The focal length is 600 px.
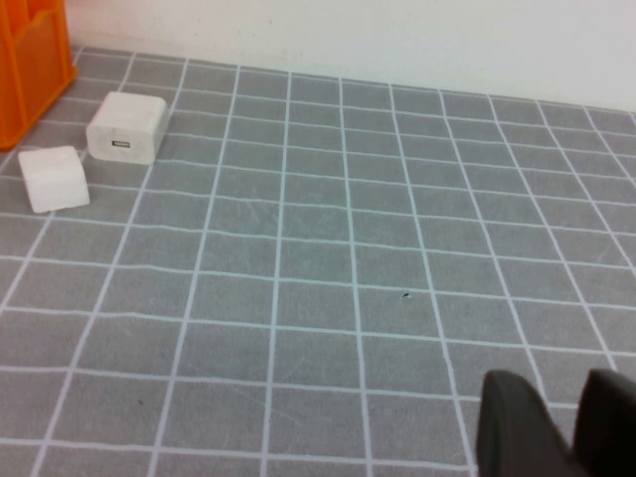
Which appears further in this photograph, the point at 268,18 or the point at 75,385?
the point at 268,18

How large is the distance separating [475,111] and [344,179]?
0.637 feet

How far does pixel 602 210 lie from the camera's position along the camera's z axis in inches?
19.45

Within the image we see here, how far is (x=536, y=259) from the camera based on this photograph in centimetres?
43.4

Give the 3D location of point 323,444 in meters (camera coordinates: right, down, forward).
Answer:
(0.004, 0.097, 0.303)

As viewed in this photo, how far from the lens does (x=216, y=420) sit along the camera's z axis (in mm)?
305

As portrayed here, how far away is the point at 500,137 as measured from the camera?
0.562 metres

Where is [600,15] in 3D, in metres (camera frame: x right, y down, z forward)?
(0.267, -0.221, 0.569)

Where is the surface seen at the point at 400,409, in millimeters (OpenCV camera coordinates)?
(46, 85, 325)

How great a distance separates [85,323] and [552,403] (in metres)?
0.264

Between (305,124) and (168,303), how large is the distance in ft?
0.782

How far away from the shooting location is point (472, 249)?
0.433 m

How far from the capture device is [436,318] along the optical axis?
37.8 centimetres

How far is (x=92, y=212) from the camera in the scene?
0.407m

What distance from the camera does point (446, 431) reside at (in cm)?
31.9

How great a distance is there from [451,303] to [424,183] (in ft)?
0.438

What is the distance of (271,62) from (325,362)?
1.183ft

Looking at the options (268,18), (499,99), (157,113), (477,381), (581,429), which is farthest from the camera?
(499,99)

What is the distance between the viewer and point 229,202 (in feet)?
1.429

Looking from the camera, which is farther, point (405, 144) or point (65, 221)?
point (405, 144)

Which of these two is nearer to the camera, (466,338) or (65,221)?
(466,338)

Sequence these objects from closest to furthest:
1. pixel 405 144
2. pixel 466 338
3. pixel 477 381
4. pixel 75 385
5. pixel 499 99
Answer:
pixel 75 385, pixel 477 381, pixel 466 338, pixel 405 144, pixel 499 99

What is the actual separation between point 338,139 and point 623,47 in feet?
1.003
